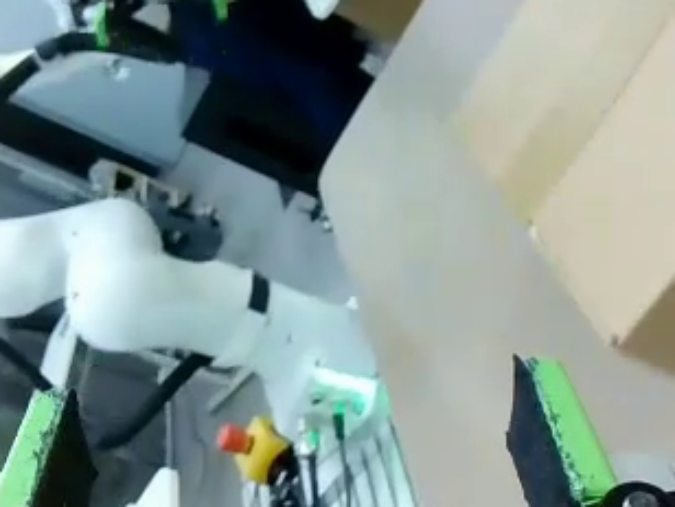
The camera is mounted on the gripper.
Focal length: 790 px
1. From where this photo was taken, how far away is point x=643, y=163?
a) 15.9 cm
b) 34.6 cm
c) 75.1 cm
b
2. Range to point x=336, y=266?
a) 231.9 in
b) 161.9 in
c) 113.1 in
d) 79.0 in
c
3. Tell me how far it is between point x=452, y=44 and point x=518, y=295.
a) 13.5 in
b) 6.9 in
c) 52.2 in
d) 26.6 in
a
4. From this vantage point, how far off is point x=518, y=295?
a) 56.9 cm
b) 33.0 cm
a
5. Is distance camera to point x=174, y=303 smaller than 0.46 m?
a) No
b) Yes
a
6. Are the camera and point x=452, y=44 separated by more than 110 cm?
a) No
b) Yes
a
